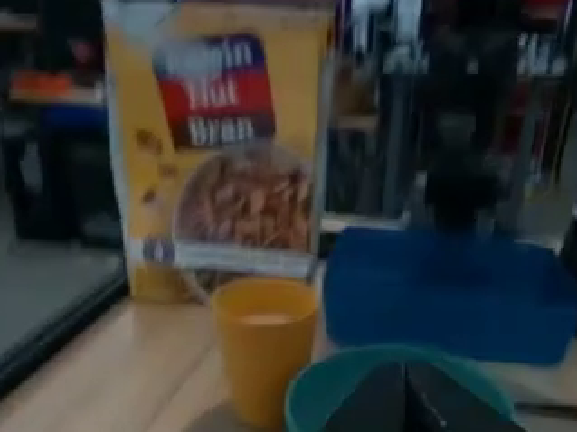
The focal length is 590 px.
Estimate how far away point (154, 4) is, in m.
0.520
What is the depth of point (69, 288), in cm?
259.7
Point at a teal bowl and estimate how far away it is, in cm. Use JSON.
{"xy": [324, 384], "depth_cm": 42.5}
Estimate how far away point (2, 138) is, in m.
2.950
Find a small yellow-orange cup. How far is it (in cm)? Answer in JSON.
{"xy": [264, 308], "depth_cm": 47.6}
